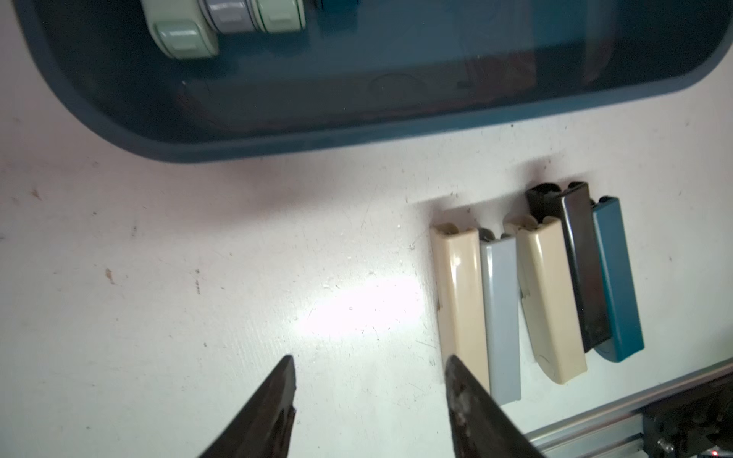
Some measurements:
**How much left-right adjustment before the fingers are lined up with the blue block @ (624, 342)? Reply in plain English.**
Roughly 8.6 inches to the right.

**tcp to the blue block @ (624, 342) along the approach axis, how far
Reply in plain English.**
3.5 inches from the fingertips.

